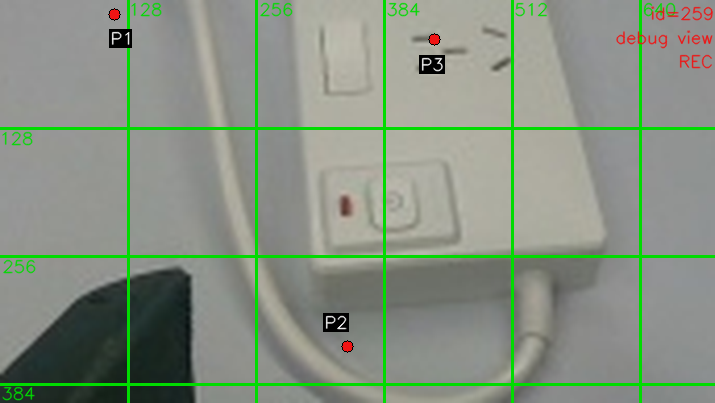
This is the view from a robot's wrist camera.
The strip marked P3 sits 29.6 cm from the camera.
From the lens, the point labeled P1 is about 34.0 cm away.
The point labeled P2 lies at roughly 26.3 cm from the camera.
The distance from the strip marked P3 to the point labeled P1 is 12.2 cm.
